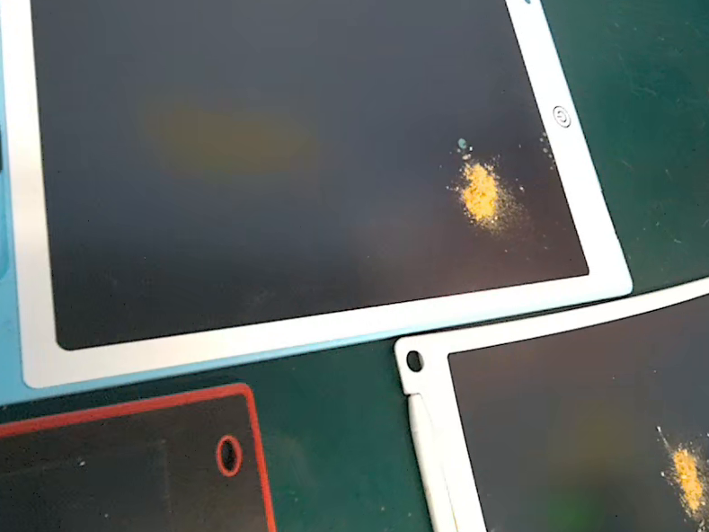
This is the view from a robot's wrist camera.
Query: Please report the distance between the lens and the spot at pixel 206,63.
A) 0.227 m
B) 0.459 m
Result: A
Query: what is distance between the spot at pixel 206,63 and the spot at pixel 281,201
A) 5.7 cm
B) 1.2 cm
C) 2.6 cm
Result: A
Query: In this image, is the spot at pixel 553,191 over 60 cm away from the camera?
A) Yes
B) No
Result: B
